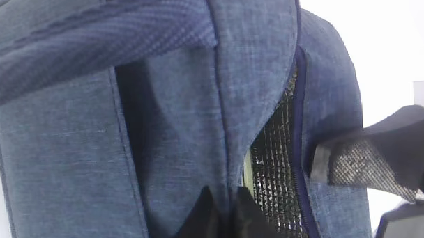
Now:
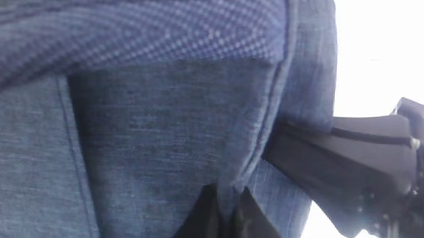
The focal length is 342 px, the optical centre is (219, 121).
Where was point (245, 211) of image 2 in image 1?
on the gripper
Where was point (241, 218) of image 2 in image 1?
on the gripper
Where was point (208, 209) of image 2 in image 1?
on the gripper
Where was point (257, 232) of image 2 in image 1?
on the gripper
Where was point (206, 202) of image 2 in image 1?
on the gripper
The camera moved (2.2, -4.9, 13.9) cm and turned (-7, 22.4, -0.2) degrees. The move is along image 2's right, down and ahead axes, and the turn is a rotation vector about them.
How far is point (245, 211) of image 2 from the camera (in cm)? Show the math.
In image 1: it moves with the camera, so can't triangulate
Depth ≈ 9.7 cm
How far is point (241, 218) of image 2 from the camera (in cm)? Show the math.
In image 1: it moves with the camera, so can't triangulate
Depth ≈ 9.3 cm
